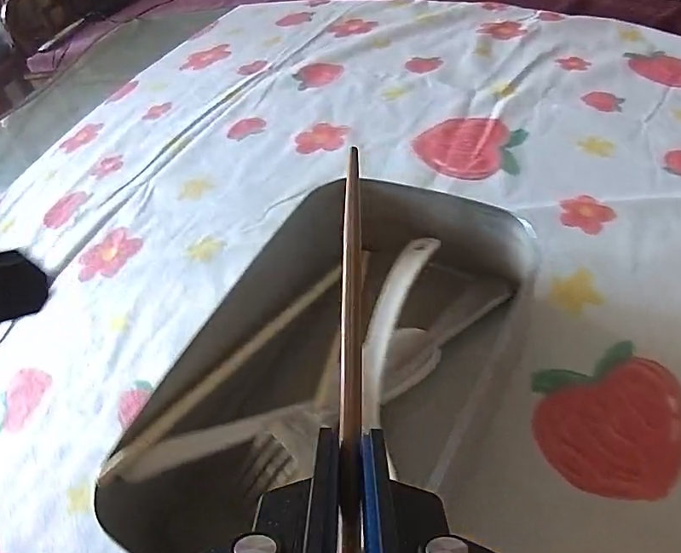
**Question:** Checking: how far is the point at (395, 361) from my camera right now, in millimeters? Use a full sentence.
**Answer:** The range from the camera to the point at (395, 361) is 235 mm.

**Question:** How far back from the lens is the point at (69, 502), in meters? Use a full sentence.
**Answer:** The range from the camera to the point at (69, 502) is 0.235 m.

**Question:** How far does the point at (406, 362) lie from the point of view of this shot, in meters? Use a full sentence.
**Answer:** The point at (406, 362) lies at roughly 0.237 m from the camera.

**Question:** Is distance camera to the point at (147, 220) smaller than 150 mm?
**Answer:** No.

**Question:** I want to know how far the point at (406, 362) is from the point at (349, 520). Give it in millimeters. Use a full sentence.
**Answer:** The Euclidean distance from the point at (406, 362) to the point at (349, 520) measures 135 mm.

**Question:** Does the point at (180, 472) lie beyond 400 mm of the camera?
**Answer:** No.

